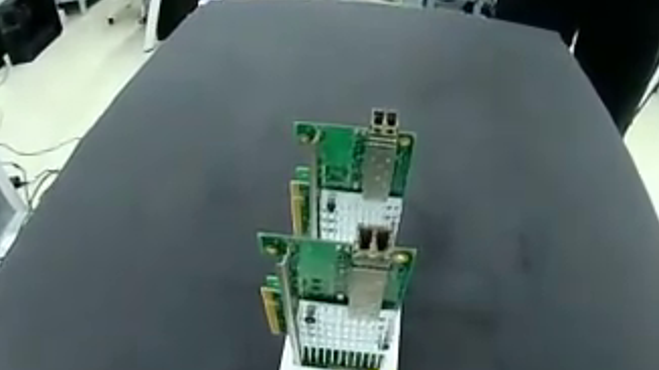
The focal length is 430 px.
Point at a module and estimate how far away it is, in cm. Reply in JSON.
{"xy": [352, 187], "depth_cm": 24.8}
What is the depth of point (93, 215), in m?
0.358
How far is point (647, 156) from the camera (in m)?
1.788
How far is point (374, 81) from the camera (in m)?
0.514
